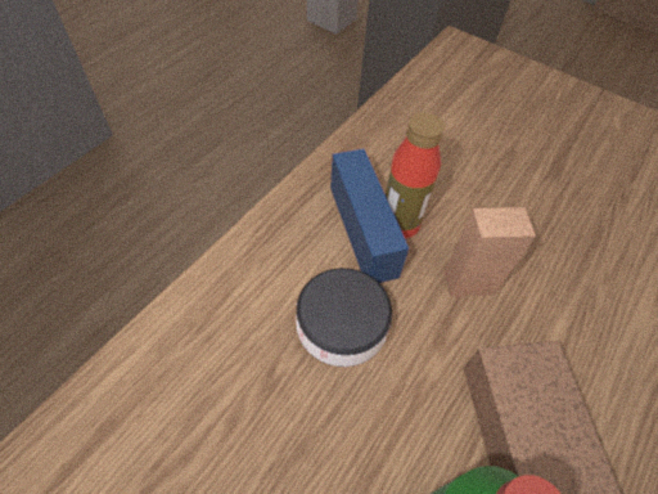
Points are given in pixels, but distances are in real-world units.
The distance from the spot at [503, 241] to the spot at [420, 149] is 0.103 m.
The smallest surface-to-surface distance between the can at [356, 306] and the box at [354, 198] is 0.005 m.
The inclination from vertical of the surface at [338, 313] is 90°.
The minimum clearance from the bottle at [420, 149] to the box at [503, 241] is 0.050 m.
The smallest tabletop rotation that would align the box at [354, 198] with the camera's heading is 19°.
